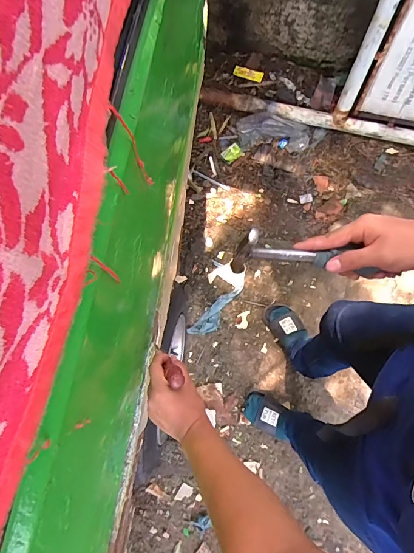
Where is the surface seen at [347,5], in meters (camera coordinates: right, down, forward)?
(0.497, -0.958, 1.260)

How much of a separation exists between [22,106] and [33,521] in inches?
13.43

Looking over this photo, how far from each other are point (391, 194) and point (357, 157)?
20.1 centimetres

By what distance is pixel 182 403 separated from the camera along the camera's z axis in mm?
507

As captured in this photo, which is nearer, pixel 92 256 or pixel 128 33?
pixel 92 256

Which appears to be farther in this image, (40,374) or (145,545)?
(145,545)

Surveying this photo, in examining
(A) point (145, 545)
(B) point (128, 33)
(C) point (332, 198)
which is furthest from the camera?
(C) point (332, 198)

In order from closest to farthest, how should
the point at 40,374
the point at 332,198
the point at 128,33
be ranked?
the point at 40,374
the point at 128,33
the point at 332,198

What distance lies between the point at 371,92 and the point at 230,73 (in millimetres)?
567

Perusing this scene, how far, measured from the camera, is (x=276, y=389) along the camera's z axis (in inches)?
48.06

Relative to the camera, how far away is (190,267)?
132.2 cm

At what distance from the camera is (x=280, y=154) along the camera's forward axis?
1442mm

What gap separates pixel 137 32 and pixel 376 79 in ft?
3.838

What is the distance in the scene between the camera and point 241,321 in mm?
1269

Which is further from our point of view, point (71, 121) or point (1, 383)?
point (71, 121)

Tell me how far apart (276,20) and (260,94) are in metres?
0.257

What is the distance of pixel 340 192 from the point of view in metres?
1.404

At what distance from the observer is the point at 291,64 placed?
1507 millimetres

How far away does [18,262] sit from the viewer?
9.83 inches

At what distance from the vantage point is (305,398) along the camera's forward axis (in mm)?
1215

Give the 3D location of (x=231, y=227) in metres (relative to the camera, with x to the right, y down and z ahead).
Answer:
(0.094, -0.187, 1.365)

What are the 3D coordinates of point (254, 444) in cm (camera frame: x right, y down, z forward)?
(15.8, 55.8, 118.5)

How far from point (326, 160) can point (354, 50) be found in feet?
1.431
